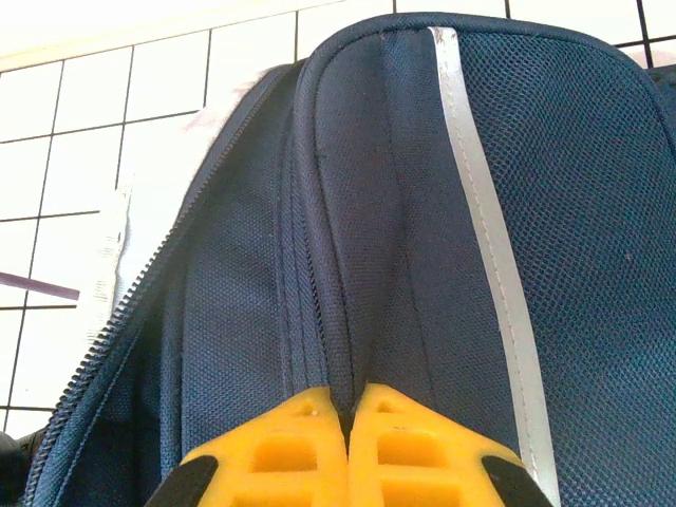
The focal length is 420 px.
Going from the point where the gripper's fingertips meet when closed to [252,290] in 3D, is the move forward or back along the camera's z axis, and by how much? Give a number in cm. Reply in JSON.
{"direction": "forward", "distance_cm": 2.5}

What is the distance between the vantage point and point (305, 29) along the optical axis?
0.420 m

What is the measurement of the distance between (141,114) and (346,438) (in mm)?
477

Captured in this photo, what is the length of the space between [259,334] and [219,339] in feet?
0.037

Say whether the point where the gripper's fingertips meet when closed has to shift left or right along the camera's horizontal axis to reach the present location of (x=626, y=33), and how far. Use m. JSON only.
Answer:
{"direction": "right", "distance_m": 0.235}

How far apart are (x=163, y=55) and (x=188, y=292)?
1.449ft

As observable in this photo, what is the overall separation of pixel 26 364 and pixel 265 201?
438 millimetres

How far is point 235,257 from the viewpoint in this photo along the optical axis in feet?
0.397

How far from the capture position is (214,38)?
44.6 centimetres

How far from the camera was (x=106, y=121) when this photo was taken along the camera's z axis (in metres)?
0.462

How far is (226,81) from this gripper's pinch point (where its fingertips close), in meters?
0.417

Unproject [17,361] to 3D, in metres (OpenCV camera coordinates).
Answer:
(-0.330, 0.107, 0.425)

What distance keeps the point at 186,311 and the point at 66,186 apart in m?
0.437

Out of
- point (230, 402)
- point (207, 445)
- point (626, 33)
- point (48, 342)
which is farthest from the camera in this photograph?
point (48, 342)

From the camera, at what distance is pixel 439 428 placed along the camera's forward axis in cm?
7.1

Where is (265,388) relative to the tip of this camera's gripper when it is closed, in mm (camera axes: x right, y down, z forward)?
(-21, 0, 17)

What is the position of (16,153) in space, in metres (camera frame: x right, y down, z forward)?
(-0.380, -0.123, 0.488)

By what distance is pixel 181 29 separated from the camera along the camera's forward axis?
46.2 cm

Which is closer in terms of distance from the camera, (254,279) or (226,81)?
(254,279)

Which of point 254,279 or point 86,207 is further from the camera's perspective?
point 86,207

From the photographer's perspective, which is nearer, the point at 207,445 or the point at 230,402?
the point at 207,445

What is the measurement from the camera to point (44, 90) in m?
0.497

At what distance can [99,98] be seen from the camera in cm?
47.1

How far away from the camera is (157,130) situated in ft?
1.446

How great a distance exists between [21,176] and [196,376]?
50.6 cm

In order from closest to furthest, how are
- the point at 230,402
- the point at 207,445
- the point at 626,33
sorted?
the point at 207,445 < the point at 230,402 < the point at 626,33

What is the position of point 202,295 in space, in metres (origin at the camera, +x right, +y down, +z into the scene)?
(-0.038, 0.011, 0.119)
